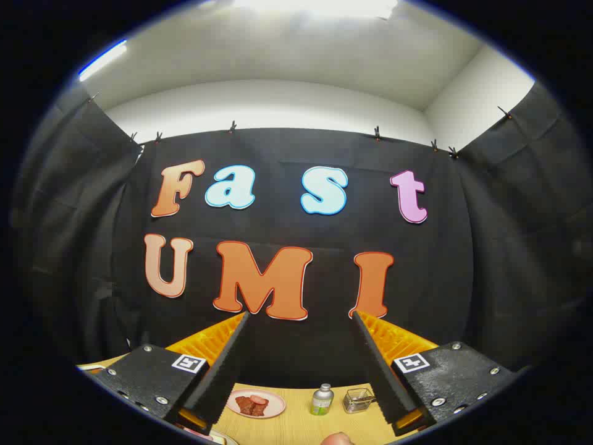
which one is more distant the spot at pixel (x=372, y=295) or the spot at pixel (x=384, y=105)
The spot at pixel (x=384, y=105)

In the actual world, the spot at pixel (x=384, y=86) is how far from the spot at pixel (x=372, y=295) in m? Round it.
2.5 meters

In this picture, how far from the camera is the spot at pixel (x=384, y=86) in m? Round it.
1.7 meters

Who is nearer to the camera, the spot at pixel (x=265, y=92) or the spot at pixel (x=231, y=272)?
The spot at pixel (x=231, y=272)

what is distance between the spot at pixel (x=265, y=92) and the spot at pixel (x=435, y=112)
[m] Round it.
2.1 meters

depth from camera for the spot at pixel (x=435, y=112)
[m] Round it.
1.7 meters

